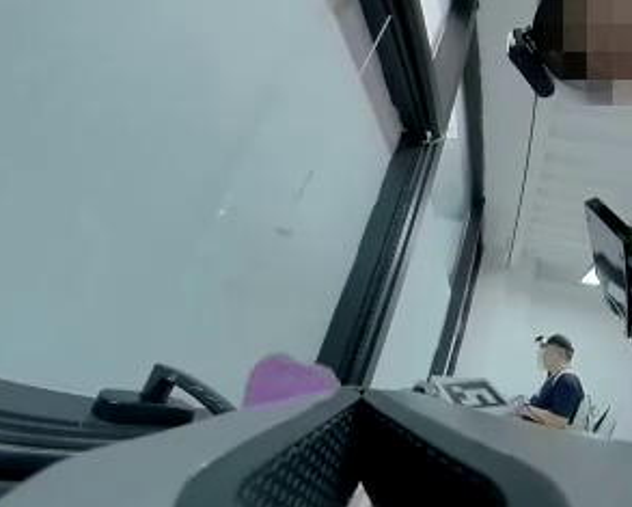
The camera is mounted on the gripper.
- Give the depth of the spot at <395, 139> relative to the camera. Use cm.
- It's about 86.0 centimeters away.
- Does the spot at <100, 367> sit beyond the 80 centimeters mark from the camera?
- No
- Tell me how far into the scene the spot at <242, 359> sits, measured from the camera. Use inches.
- About 19.9 inches.
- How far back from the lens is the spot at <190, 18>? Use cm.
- I'd say 30.5 centimeters.
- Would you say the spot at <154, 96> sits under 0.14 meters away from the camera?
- No
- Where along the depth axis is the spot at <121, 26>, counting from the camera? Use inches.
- That's 9.8 inches.
